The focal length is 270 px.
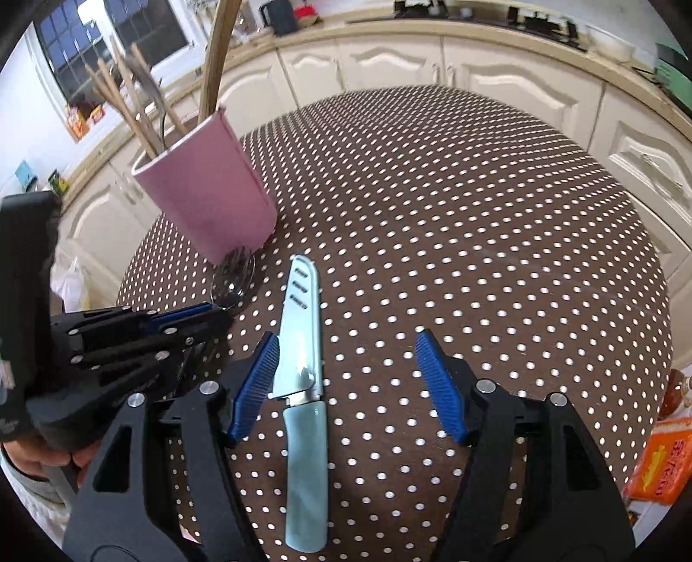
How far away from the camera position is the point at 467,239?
167mm

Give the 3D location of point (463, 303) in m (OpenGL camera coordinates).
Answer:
(0.069, -0.021, -0.145)

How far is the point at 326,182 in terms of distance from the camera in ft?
0.753

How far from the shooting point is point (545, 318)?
4.93 inches

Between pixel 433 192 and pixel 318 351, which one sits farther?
pixel 433 192

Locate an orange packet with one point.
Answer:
(661, 466)

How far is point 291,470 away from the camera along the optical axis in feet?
0.340

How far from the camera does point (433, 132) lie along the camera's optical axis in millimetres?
246

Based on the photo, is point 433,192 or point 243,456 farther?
point 433,192

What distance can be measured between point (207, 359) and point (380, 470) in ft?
0.421

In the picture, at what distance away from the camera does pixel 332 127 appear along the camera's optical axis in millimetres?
297

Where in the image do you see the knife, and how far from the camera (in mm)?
(302, 371), 135 mm

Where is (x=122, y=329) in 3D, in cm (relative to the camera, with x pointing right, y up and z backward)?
(-12.8, -3.6, -10.9)

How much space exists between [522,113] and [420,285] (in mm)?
295

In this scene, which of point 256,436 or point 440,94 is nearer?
point 256,436

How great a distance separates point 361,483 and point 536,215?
21.5cm

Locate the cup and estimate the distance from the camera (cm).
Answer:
(207, 194), 14.4 cm

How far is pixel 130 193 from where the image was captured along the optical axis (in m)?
0.762

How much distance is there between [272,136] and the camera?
0.325m

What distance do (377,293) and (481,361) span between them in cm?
7.4
